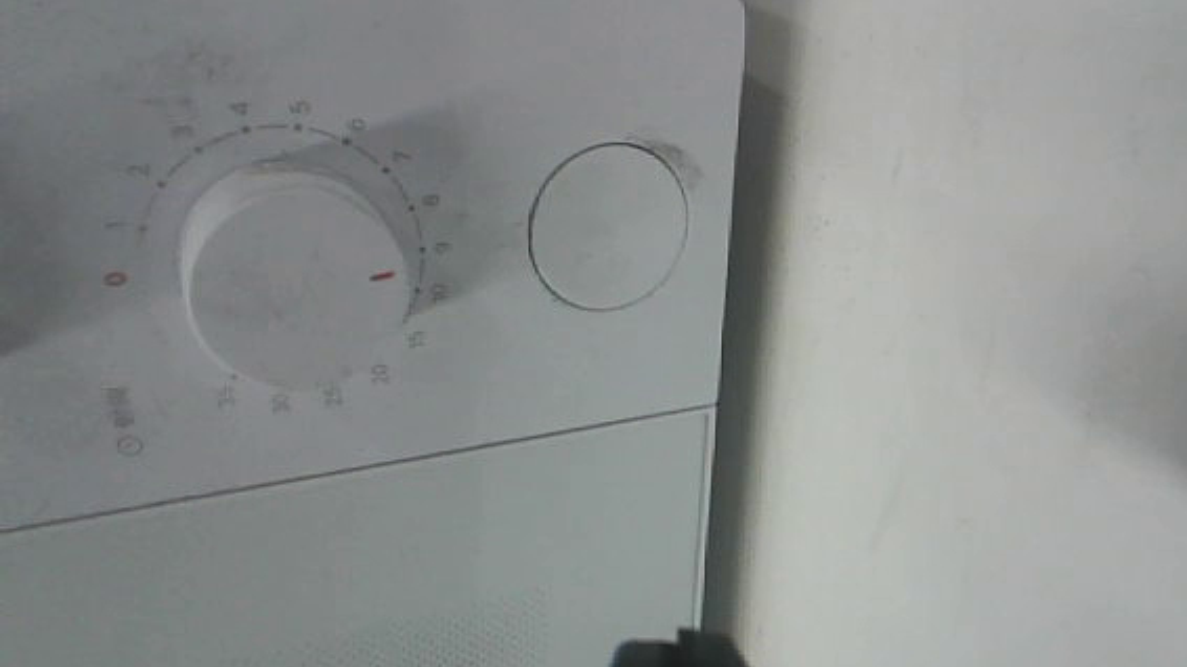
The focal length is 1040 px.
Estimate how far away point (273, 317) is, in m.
0.183
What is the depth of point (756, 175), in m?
0.254
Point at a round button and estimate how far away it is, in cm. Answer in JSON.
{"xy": [613, 210], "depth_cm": 22.0}
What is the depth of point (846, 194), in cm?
22.1
